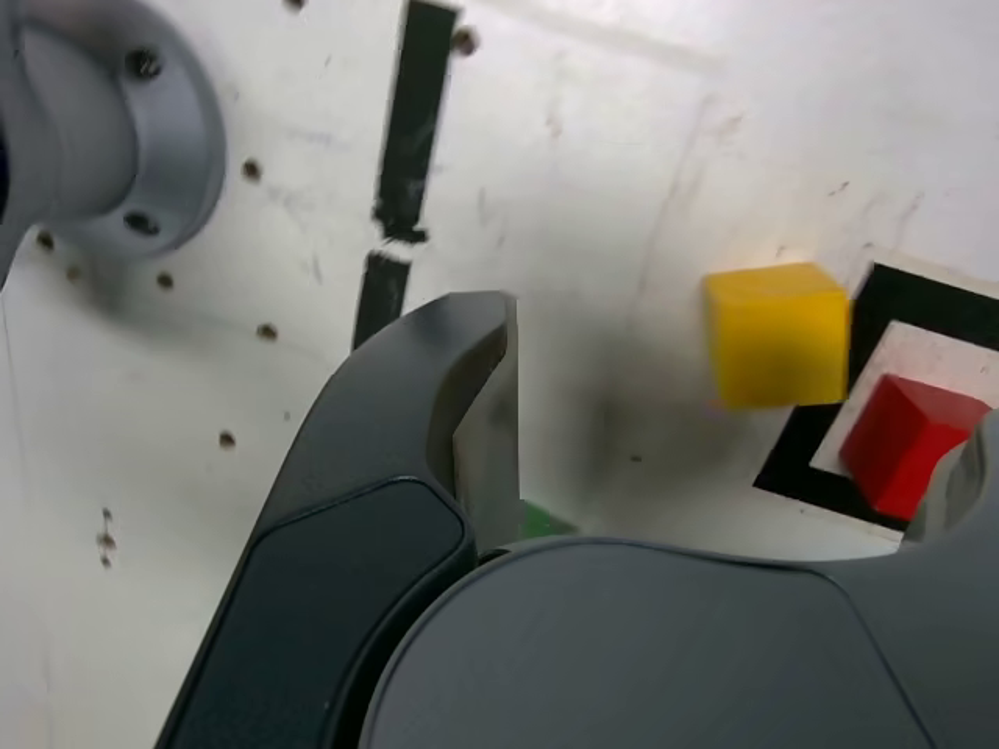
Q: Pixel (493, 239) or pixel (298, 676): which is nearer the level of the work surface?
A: pixel (493, 239)
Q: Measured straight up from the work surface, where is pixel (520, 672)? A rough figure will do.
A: approx. 200 mm
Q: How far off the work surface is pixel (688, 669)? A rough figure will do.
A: approx. 198 mm
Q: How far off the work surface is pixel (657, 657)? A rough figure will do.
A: approx. 197 mm
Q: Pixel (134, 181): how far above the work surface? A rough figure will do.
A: approx. 22 mm
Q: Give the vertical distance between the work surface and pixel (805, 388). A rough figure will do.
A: approx. 40 mm
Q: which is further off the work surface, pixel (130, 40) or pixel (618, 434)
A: pixel (130, 40)
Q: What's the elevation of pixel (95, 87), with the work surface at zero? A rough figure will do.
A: approx. 35 mm
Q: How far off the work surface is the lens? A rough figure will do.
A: approx. 239 mm
